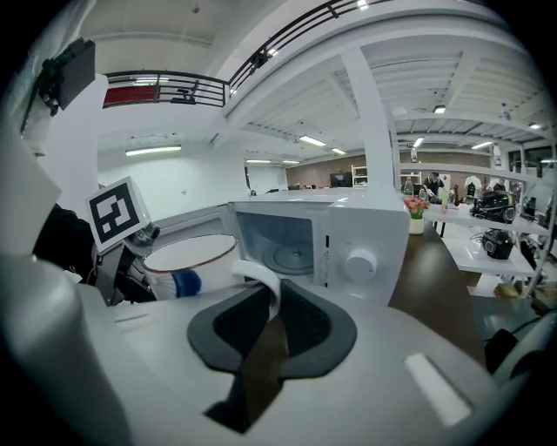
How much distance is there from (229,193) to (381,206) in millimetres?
3848

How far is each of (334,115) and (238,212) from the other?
3.209 m

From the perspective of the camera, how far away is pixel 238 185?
3770mm

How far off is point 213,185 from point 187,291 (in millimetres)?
3716

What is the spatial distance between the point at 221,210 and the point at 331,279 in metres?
0.332

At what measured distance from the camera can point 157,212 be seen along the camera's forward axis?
2369 millimetres

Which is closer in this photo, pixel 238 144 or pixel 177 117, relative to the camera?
pixel 177 117

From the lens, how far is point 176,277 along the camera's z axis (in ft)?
0.250

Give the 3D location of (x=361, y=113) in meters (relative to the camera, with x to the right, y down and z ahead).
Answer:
(0.668, -0.858, 0.780)

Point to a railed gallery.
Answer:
(166, 86)

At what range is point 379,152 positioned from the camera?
79.9cm

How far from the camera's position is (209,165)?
122.16 inches

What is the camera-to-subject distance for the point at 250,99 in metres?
1.530

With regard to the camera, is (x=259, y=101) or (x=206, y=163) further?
(x=206, y=163)

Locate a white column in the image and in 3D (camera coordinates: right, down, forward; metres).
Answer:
[374, 131], at (0.745, -0.685, 0.772)

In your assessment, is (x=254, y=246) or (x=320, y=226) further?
(x=254, y=246)

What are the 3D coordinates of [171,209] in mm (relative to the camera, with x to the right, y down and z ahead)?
(-2505, -251, 2588)

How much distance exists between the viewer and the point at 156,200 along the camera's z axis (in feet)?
7.625

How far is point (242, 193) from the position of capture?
3.874 m
